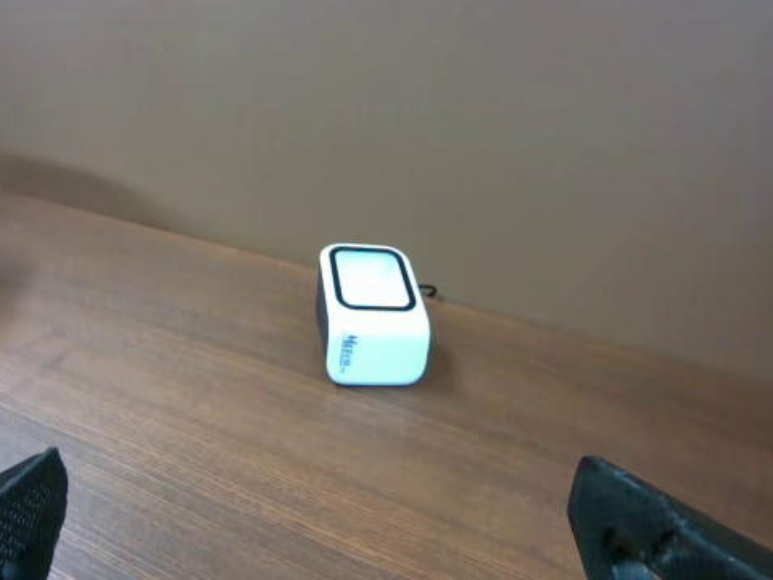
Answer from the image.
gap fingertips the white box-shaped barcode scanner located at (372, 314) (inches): 14.0
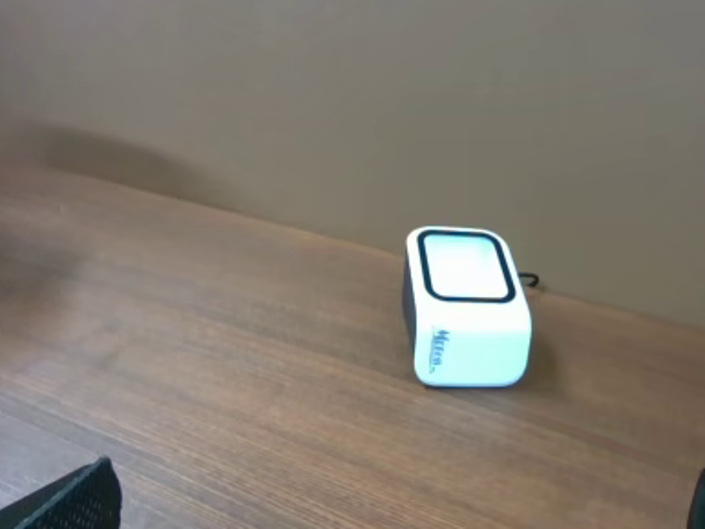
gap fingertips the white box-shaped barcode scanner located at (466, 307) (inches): 14.0
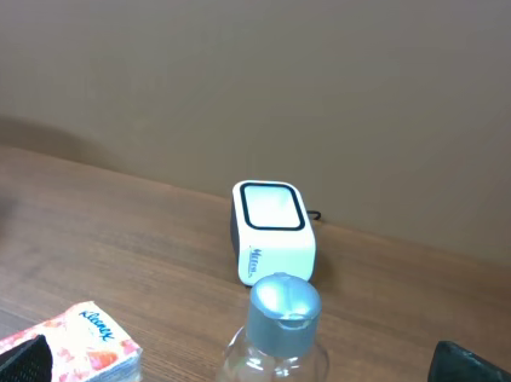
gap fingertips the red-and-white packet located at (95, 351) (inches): 5.2
